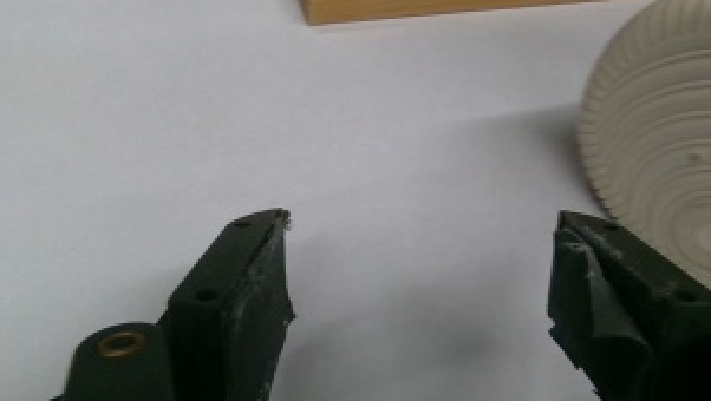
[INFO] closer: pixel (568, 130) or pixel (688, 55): Pixel (688, 55).
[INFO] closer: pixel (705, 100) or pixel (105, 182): Pixel (705, 100).
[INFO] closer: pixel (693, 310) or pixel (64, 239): Pixel (693, 310).
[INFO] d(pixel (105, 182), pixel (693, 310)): 13.3 centimeters.
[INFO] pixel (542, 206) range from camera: 14.6 centimeters.
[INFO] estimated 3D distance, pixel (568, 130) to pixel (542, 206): 3.4 centimeters.
